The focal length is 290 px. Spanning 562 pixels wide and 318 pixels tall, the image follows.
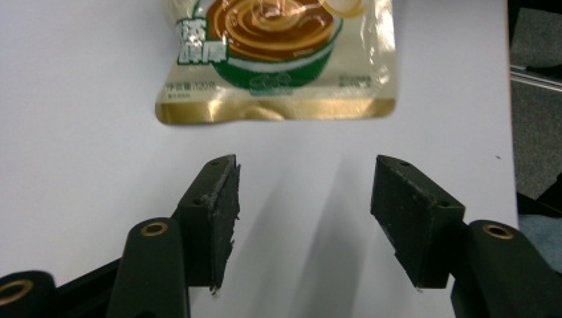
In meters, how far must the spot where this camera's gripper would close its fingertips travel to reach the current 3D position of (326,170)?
0.031

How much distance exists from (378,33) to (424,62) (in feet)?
0.131

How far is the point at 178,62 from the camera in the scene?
15.8 cm

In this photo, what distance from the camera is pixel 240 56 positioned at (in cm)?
15.5

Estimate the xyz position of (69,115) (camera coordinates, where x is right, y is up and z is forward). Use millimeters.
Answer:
(-118, 24, 160)

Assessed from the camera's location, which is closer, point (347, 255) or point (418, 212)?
point (418, 212)

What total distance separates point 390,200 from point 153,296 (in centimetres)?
6.9

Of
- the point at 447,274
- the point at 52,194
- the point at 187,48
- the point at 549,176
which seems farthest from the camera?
the point at 549,176

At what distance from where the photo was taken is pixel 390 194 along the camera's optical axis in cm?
8.8

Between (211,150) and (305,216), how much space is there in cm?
5.8

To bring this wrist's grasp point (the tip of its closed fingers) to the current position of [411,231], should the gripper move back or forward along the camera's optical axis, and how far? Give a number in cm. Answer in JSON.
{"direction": "back", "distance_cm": 3.7}

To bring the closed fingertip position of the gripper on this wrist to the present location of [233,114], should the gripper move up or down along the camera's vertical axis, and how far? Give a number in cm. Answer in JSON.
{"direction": "up", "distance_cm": 3.1}

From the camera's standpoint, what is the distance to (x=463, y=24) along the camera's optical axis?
0.194m

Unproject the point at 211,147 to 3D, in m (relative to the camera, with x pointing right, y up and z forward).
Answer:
(-0.036, 0.006, 0.148)

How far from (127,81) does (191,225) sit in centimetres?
14.1

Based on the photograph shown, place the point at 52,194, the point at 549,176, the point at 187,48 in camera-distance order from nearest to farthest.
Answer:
the point at 52,194
the point at 187,48
the point at 549,176

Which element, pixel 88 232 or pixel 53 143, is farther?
pixel 53 143

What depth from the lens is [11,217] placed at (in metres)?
0.130

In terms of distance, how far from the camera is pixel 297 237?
0.125 metres

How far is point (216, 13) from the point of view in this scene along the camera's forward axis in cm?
15.4

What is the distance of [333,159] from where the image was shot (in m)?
0.144

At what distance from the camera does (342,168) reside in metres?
0.142

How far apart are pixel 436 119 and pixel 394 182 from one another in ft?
0.298

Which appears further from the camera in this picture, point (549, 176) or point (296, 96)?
point (549, 176)

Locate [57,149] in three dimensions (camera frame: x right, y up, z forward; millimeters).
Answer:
(-116, 5, 149)

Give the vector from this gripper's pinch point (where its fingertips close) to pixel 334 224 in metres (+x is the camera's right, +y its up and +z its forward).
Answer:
(0.014, -0.022, 0.014)

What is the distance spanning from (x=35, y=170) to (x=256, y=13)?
0.452 ft
